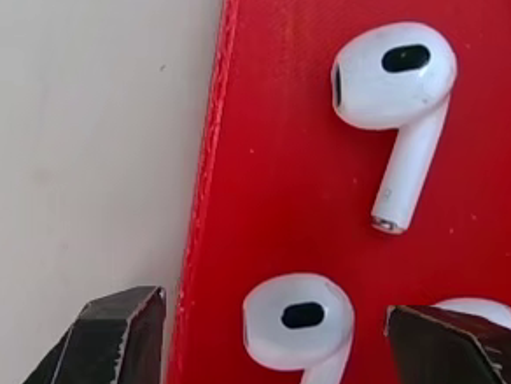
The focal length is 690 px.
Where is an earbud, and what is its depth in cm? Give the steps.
Pixel: (394, 74)
Edges: (336, 111), (438, 136)
Apparent span = √((438 − 336)² + (136 − 111)²) = 105 px
True span ≈ 1.6 cm
Depth = focal length × true span / apparent span = 690 × 1.6 / 105 = 10.5 cm
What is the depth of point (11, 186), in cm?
10.9
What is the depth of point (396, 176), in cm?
10.6
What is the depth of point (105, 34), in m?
0.105
